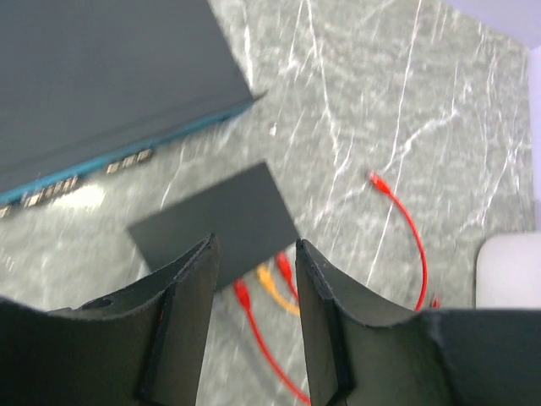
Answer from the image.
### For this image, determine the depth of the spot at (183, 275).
Around 0.097 meters

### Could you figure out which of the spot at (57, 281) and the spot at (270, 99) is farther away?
The spot at (270, 99)

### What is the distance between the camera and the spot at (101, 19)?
Around 0.282 meters

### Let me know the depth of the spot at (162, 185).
Around 0.337 meters

